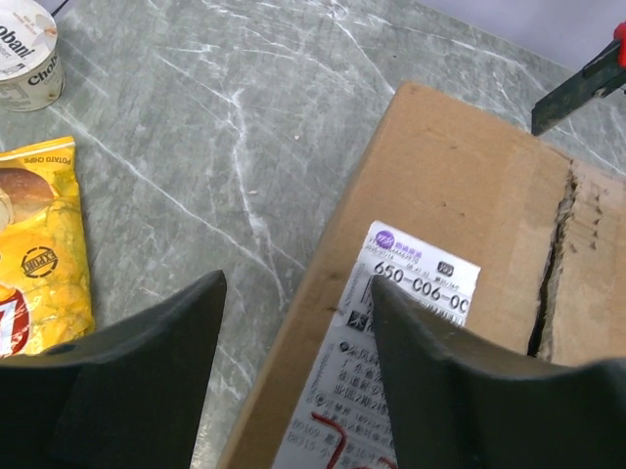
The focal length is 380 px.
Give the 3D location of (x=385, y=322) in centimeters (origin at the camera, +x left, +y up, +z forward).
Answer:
(-2.3, -2.7, 12.0)

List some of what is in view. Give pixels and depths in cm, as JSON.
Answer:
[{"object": "ragged slit", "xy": [551, 264], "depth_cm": 16.9}, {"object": "label", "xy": [413, 275], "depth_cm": 15.6}]

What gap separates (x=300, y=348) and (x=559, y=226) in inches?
5.24

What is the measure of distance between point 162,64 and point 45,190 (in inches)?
6.92

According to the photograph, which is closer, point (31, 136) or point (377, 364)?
point (377, 364)

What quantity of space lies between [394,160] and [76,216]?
26.9 centimetres

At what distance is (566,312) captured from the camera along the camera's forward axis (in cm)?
16.2

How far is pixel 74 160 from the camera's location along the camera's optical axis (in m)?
0.34

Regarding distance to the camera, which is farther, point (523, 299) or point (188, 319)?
point (523, 299)

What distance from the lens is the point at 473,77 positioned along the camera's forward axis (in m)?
0.46

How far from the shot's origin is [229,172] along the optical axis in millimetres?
364

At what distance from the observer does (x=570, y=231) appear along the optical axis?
0.18 metres

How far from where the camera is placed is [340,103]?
41.4 cm

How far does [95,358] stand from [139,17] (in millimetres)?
450

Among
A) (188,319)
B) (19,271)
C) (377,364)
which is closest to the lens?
(188,319)

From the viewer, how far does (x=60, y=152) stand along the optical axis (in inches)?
12.43

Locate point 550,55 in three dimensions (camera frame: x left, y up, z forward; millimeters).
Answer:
(-318, 242, 504)

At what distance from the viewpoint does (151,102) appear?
37.5 centimetres
